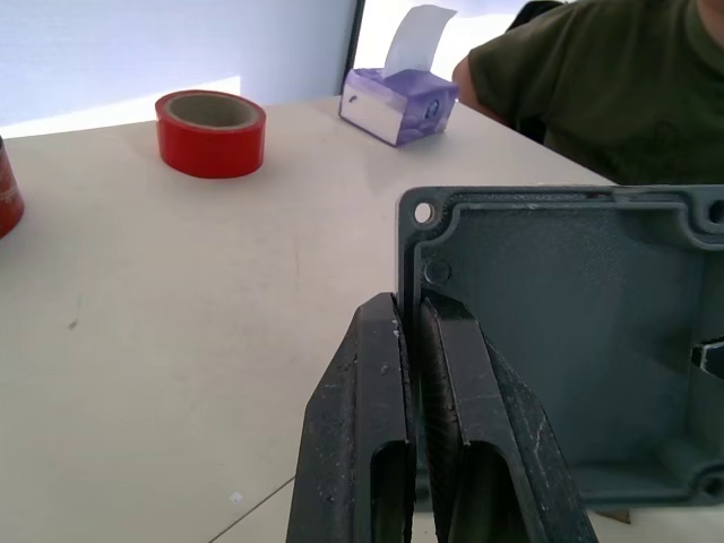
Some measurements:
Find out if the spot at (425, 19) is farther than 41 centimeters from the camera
yes
